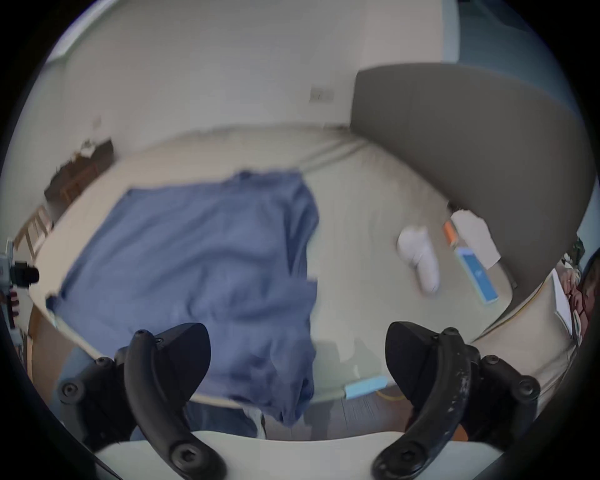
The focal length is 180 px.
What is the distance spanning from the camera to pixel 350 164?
0.58 m

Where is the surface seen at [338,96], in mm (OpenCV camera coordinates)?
(295, -1115, 1060)

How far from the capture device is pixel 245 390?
136 mm

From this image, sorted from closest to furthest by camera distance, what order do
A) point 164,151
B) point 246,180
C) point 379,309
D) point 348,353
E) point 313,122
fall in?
point 348,353 → point 379,309 → point 246,180 → point 164,151 → point 313,122

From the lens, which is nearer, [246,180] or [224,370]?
[224,370]

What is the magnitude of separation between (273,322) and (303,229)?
172mm

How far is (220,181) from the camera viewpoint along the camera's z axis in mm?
444

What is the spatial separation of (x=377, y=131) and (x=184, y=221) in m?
1.03

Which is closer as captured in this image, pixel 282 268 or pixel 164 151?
pixel 282 268

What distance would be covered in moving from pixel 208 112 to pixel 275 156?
103.4 cm

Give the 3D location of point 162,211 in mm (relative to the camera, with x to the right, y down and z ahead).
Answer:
(-330, -68, 336)

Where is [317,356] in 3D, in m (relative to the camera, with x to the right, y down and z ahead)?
(0.021, 0.139, 0.183)

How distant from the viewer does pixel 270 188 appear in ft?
1.23

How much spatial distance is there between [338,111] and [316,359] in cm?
154.7

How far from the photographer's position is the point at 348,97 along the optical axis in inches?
41.81

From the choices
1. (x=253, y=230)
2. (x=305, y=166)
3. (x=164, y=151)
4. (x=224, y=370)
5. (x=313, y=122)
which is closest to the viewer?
(x=224, y=370)

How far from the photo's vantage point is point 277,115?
3.761 feet

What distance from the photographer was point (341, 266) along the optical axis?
277 millimetres

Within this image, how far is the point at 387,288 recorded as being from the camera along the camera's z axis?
0.25 metres

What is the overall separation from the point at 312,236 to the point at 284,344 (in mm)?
192

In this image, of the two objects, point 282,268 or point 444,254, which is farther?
point 444,254

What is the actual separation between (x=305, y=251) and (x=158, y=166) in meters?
0.77

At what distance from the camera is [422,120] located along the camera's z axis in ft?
1.59
